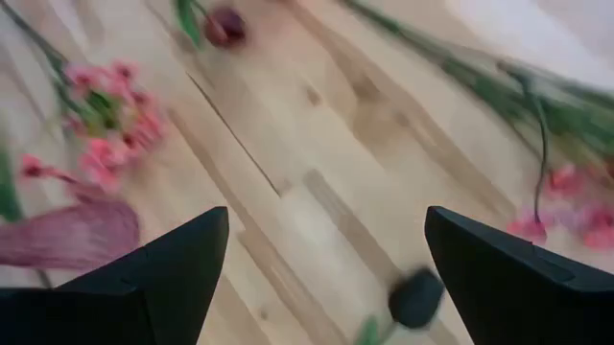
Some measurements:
### Distance from camera to pixel (194, 88): does it exceed 100 millimetres? True or false?
true

### What depth would a depth sensor at the camera report for pixel (122, 181), in millimeters?
334 millimetres

### What distance is pixel (400, 273) from the camera at, in millimeters?
254 millimetres

### Compare the depth of pixel (481, 176) and pixel (259, 145). Which is farther?
pixel (259, 145)

### How distant is pixel (259, 145) from pixel (194, 88), in millimeters?
98 millimetres

### Give me the depth of pixel (446, 77). [millimeters]
261 millimetres

